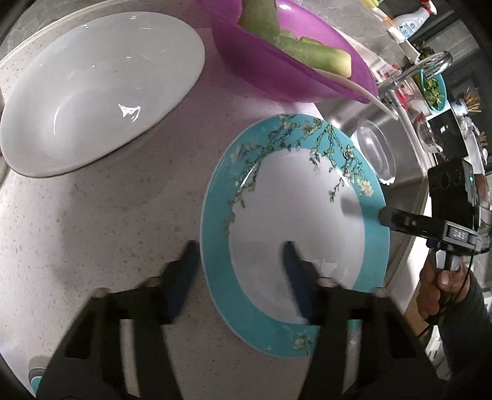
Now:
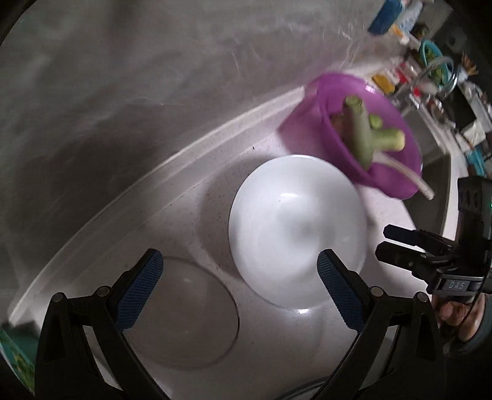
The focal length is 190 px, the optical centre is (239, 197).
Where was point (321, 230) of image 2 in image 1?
[103, 121]
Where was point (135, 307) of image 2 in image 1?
on the gripper
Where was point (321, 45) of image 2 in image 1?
out of view
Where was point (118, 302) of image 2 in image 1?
on the gripper
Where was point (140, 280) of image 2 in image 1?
on the gripper
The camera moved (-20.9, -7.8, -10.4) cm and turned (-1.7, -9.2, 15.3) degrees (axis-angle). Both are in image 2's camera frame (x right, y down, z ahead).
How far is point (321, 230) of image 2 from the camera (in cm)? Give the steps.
Match in image 1: (103, 121)
Lens distortion: too large to triangulate
Estimated depth ≈ 23.2 cm
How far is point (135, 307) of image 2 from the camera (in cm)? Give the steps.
Match in image 1: it moves with the camera, so can't triangulate
Estimated depth ≈ 6.6 cm
